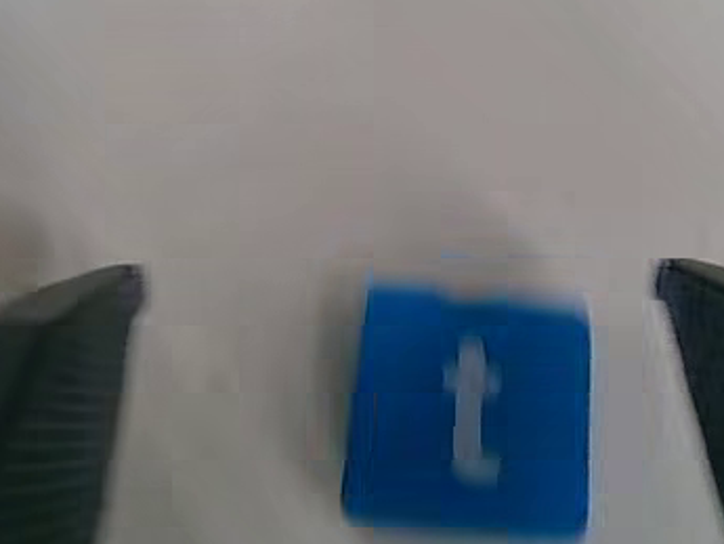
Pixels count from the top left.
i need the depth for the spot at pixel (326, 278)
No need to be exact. 12 centimetres
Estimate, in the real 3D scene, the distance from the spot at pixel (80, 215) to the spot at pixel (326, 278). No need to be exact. 4 centimetres
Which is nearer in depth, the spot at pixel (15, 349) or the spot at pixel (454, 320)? the spot at pixel (15, 349)
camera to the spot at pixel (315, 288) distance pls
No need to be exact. 12 centimetres
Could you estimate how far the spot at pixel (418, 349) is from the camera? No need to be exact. 11 centimetres
